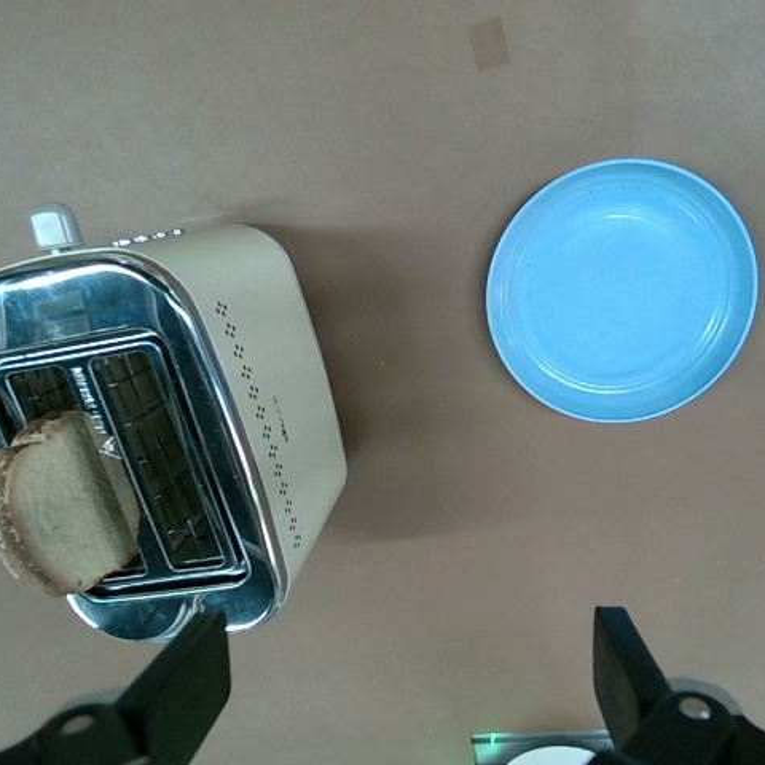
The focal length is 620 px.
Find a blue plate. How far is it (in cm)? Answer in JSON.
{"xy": [620, 302], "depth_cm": 47.6}
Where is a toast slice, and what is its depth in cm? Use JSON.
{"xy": [58, 525], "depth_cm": 34.5}
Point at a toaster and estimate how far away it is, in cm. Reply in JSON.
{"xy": [174, 335], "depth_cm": 32.8}
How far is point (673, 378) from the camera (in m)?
0.488
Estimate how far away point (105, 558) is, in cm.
37.3
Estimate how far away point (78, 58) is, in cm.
45.5
